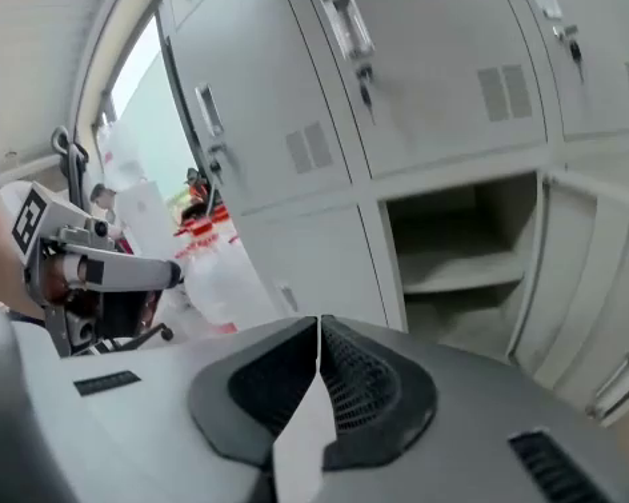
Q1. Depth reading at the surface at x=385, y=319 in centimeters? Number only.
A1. 43.6

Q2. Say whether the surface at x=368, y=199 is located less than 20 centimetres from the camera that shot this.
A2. no

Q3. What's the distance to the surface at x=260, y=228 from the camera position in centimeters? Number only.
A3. 41.5

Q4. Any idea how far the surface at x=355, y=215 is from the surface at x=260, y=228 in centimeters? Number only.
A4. 20.2

